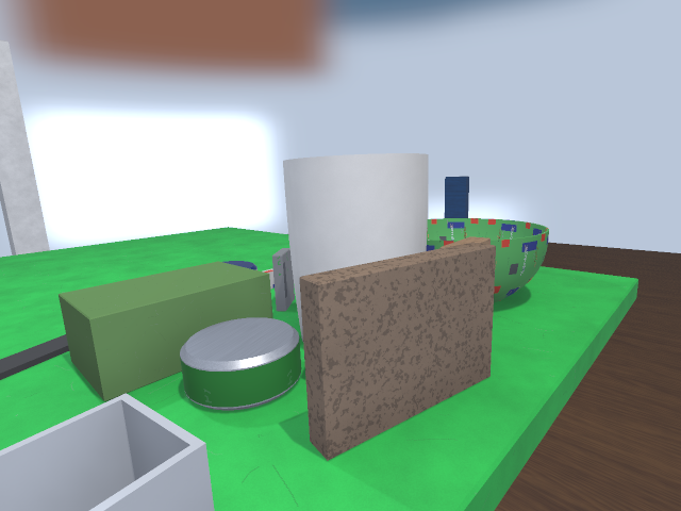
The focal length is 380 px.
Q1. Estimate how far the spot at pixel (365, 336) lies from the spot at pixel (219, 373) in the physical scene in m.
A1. 0.10

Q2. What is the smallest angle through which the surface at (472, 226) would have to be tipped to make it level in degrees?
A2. 87

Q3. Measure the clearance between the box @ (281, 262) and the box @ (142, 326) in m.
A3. 0.04

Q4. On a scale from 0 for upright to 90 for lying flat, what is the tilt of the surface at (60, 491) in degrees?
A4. 0

